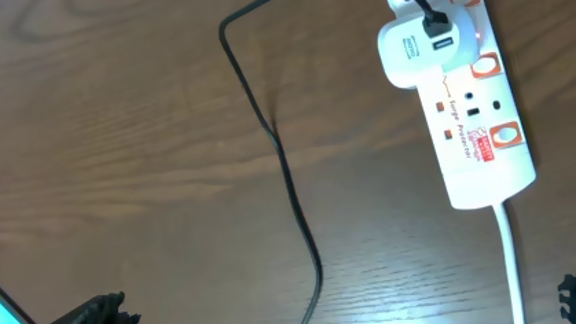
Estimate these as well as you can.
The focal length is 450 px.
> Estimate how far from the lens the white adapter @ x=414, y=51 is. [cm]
Roughly 30.3 cm from the viewpoint.
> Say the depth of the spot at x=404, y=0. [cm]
Around 33.2 cm.
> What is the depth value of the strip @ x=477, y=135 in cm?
Roughly 32.0 cm.
